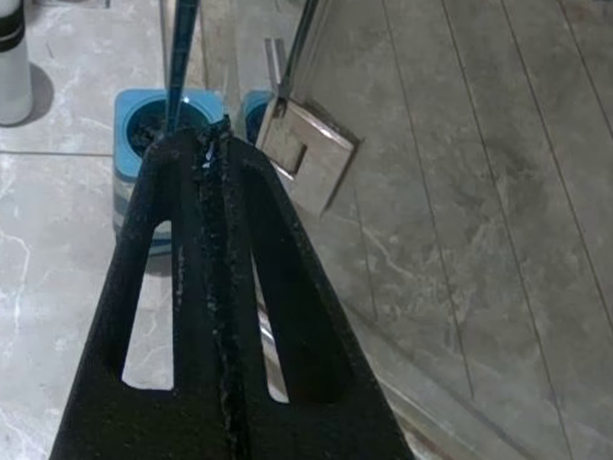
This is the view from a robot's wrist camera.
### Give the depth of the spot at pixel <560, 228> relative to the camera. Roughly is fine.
The estimated depth of the spot at pixel <560, 228> from the camera is 487 mm.

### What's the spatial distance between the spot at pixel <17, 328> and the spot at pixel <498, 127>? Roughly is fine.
From the spot at pixel <17, 328> to the spot at pixel <498, 127> it is 487 mm.

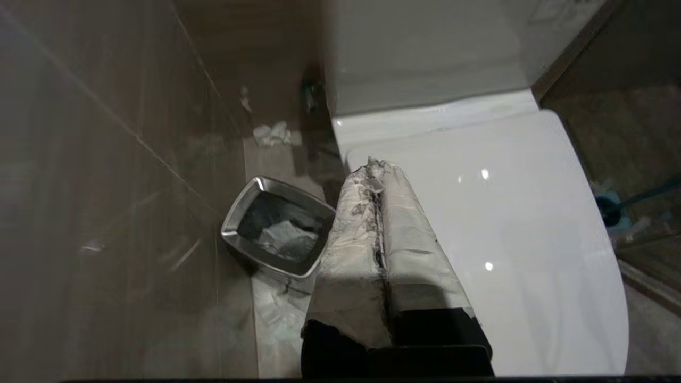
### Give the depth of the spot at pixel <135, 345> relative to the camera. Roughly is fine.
The estimated depth of the spot at pixel <135, 345> from the camera is 381 mm.

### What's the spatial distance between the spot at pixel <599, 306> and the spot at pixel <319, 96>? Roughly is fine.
From the spot at pixel <599, 306> to the spot at pixel <319, 96> it is 821 mm.

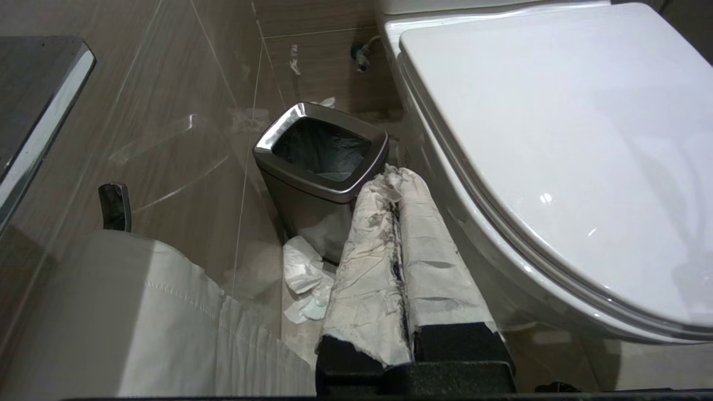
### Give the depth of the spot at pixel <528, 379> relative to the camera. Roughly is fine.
The estimated depth of the spot at pixel <528, 379> from the camera is 668 mm.

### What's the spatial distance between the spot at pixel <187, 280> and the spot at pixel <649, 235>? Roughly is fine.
From the spot at pixel <187, 280> to the spot at pixel <649, 235> it is 414 mm.

